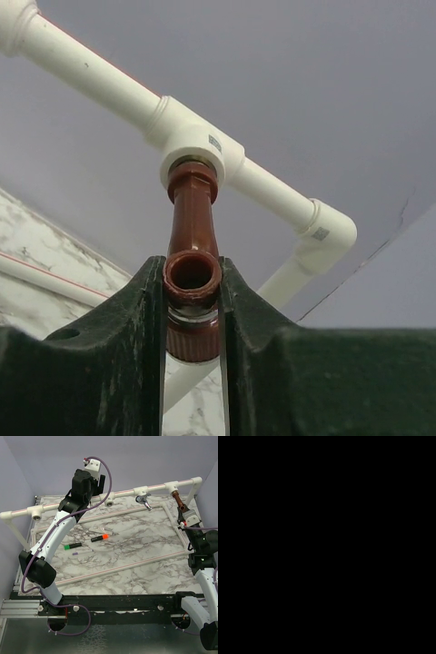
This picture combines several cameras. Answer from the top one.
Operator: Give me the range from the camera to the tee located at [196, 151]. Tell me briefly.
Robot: Maybe 19.9 cm.
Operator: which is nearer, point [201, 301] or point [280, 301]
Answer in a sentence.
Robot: It looks like point [201, 301] is nearer.
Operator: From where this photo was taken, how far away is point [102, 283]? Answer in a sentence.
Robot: It's 62.2 cm away.
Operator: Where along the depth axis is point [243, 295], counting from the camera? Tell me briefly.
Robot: About 10.1 cm.
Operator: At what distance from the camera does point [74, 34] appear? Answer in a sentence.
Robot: Point [74, 34] sits about 51.8 cm away.
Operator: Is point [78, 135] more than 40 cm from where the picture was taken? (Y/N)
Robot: Y
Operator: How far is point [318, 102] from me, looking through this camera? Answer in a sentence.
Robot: Its depth is about 53.1 cm.
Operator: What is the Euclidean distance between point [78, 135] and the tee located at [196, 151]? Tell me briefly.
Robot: Around 45.8 cm.
